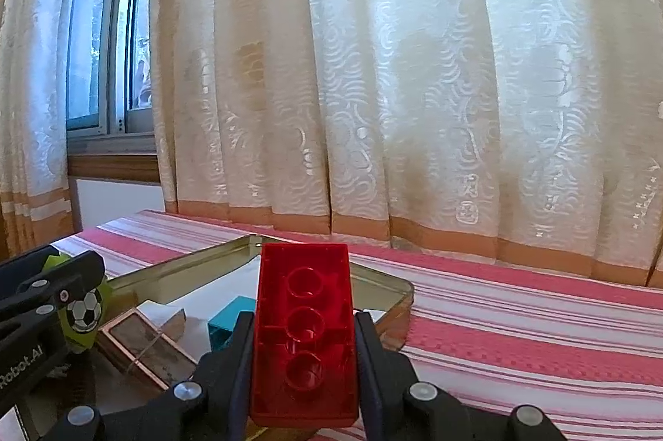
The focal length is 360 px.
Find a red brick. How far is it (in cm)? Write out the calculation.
Position in the image: (303, 335)
Endpoints: (253, 334), (354, 337)
Size in the image = √((354 − 253)² + (337 − 334)²) = 101 px
Actual size ≈ 3.0 cm
Distance = focal length × actual size / size in the image = 360 × 3.0 / 101 = 10.7 cm
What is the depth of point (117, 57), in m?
0.796
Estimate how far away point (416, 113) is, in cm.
44.6
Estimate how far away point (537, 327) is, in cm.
29.6
